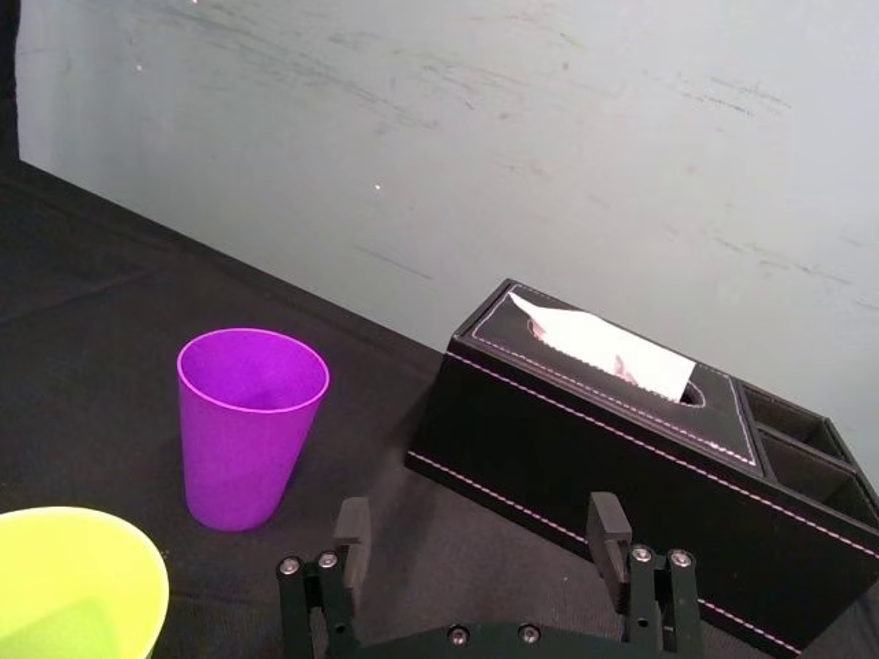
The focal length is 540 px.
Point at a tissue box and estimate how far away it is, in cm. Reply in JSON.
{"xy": [618, 455], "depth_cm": 27.9}
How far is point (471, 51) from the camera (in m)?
0.608
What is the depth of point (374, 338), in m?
0.450
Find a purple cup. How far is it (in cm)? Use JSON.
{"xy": [250, 427], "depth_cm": 21.4}
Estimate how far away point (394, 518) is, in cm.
29.4
